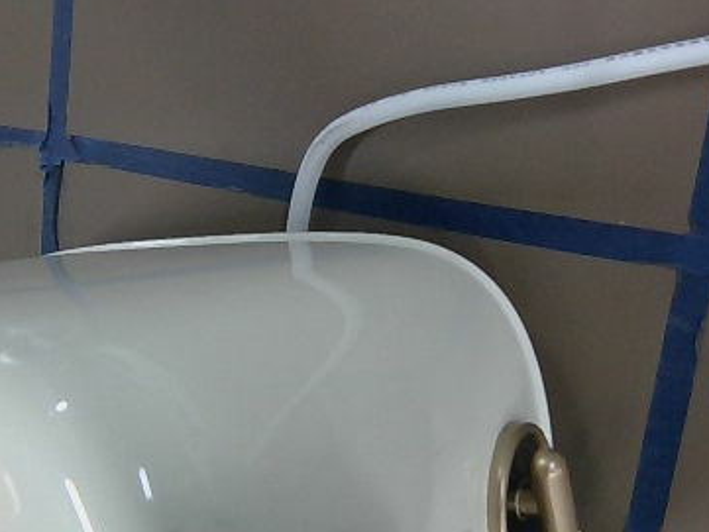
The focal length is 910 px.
From where the picture was taken, point [594, 236] is about 256 millimetres away.
From where the picture was taken, point [85, 165] is about 352 millimetres away.
From where the picture was taken, point [676, 426] is about 249 millimetres away.
From where the picture was taken, point [160, 505] is about 140 millimetres away.
